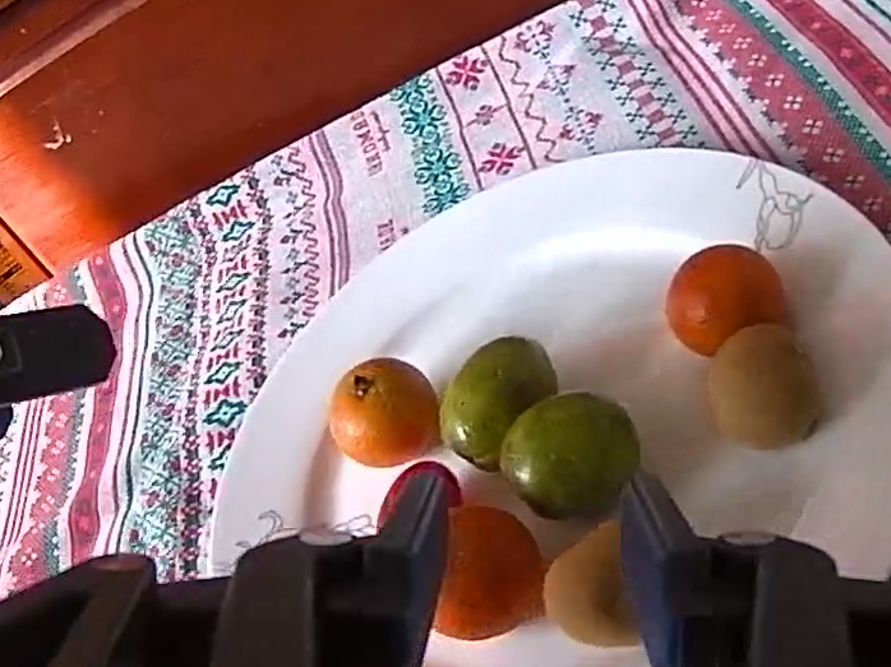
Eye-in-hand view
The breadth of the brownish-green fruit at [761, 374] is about 0.024 m.
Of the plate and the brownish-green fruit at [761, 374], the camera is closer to the brownish-green fruit.
